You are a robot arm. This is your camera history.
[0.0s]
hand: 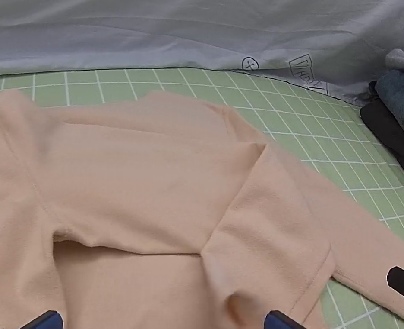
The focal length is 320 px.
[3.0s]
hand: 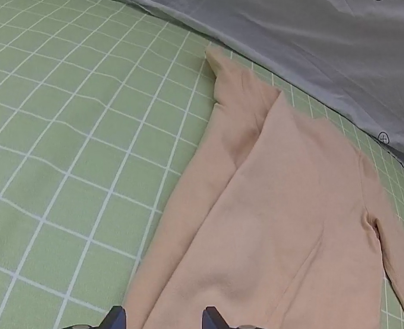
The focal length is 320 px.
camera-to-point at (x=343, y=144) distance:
49.5 centimetres
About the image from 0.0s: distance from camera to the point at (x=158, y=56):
43.3 centimetres
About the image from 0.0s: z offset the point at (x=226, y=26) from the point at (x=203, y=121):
8.7 centimetres
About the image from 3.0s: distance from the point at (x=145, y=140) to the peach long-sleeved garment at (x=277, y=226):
14.4 centimetres
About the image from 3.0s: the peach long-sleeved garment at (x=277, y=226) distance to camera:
29.1 centimetres
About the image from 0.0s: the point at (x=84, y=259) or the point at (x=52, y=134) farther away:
the point at (x=52, y=134)
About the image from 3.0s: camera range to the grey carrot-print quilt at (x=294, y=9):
48.7 centimetres
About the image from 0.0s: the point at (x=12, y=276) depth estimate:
15.5 centimetres
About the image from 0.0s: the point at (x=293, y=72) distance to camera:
52.1 centimetres
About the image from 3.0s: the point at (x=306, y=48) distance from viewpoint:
53.5 centimetres
